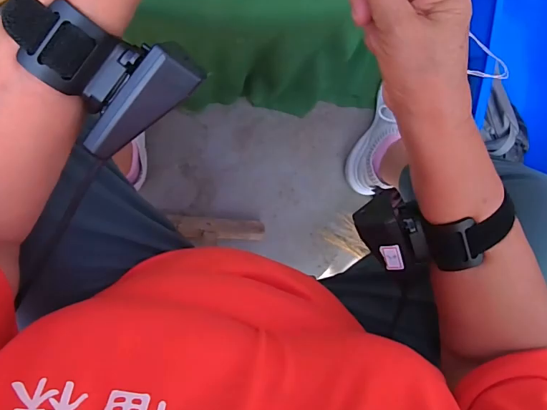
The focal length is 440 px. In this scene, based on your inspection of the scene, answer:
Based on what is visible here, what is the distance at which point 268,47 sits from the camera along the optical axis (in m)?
0.534

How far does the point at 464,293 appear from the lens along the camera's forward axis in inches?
10.94

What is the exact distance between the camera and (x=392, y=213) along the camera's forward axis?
28.7cm

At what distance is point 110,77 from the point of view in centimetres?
19.8

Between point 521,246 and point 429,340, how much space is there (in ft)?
0.419

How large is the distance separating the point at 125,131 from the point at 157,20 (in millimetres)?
294

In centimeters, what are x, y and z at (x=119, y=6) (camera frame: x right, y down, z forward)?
(-6.8, -8.8, 17.4)

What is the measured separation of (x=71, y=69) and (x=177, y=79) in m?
0.052

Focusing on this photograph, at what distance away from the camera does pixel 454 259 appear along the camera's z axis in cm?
27.0

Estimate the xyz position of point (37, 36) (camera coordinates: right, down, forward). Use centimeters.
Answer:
(-10.3, -7.3, 16.2)

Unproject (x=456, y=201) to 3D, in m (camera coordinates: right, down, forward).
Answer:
(0.111, 0.000, 0.251)

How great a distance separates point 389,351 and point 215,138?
0.514 m

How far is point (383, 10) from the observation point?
0.689 ft

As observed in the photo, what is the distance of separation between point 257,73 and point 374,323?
397 mm

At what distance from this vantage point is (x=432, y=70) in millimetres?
213

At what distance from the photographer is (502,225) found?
0.856ft

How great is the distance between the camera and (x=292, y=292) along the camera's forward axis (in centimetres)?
34.6
